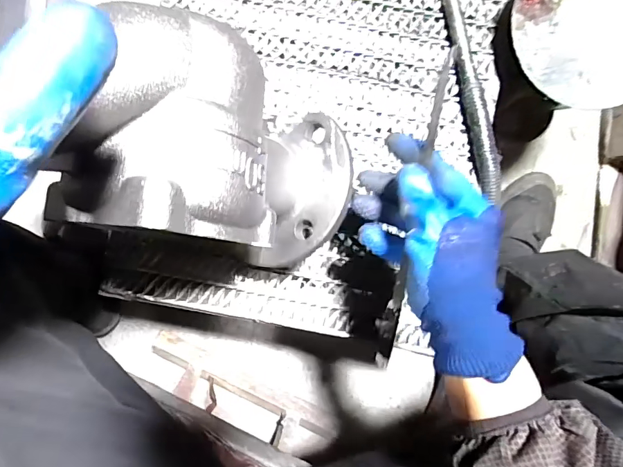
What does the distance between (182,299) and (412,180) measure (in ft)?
0.890

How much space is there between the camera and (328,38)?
480 mm

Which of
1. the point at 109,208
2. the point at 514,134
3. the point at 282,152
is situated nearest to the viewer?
the point at 109,208

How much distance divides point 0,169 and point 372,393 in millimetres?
668

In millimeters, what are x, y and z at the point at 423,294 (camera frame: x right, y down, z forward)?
(75, 42, 294)

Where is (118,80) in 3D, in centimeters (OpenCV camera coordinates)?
(-10.6, -8.3, 22.0)

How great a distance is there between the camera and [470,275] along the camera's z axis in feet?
0.951

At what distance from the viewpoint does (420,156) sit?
336 mm

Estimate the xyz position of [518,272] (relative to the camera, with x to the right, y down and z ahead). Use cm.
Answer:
(24.9, 5.0, 53.8)

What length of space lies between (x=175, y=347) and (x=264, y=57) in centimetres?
43.4

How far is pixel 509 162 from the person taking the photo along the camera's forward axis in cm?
74.5

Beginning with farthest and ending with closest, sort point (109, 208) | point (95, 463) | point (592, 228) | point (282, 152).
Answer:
point (592, 228), point (282, 152), point (95, 463), point (109, 208)

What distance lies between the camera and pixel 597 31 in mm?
476

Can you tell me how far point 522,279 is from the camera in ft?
1.726

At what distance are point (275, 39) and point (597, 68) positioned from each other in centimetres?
33.3

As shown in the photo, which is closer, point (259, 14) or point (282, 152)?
point (282, 152)

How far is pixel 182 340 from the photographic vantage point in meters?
0.634

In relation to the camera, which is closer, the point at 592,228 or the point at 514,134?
the point at 514,134

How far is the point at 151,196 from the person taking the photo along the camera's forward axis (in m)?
0.218

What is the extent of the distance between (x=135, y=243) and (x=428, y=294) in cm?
30.6

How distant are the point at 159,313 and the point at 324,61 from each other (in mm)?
444

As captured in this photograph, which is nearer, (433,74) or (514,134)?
(433,74)

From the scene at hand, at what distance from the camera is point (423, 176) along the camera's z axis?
328mm
